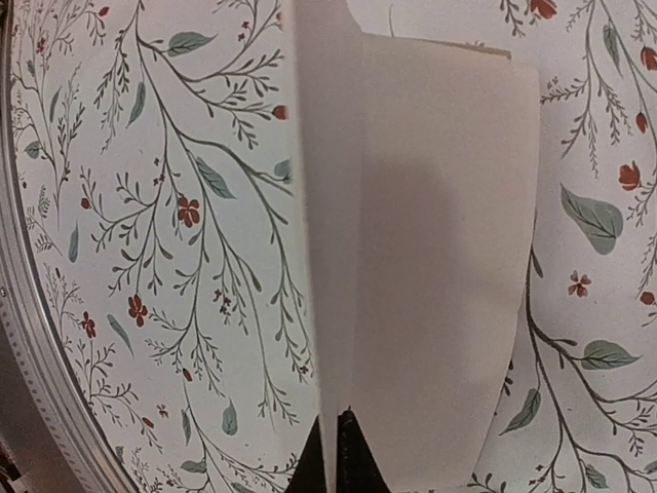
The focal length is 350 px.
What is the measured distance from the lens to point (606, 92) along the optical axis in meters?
0.101

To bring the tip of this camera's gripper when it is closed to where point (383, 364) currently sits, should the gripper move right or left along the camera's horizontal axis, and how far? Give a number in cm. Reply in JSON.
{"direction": "right", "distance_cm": 2.1}

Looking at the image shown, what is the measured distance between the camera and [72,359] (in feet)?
0.718

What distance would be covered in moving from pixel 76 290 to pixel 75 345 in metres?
0.051

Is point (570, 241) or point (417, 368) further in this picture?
point (417, 368)

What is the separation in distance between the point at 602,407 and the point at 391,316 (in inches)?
4.47

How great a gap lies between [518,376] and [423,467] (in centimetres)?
6.6

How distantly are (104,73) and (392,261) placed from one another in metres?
0.204

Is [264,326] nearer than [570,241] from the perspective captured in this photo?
No

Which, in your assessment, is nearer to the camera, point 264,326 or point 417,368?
point 417,368

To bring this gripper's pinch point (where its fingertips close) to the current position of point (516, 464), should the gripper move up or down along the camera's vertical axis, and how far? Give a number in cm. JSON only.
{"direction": "down", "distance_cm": 5.6}

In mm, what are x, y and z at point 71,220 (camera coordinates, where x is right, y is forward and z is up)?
(-176, 193, 16)

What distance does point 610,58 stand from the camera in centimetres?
9.7

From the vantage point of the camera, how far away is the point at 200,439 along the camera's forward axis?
0.185 meters

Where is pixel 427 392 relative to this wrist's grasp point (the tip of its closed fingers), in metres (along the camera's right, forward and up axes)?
(0.040, 0.044, -0.011)

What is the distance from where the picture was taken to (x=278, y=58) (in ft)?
0.453

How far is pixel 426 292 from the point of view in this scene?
131 millimetres

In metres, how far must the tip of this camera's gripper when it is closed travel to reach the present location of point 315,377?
0.062

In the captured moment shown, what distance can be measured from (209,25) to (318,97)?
7.5 centimetres

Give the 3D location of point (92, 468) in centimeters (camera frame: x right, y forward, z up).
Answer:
(-24.0, 24.7, -22.7)

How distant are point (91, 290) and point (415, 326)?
202 millimetres

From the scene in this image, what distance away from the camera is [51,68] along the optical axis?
0.188 m

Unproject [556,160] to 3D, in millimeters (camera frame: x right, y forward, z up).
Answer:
(87, 112, 32)

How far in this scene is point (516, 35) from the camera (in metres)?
0.109

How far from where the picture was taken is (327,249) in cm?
14.2
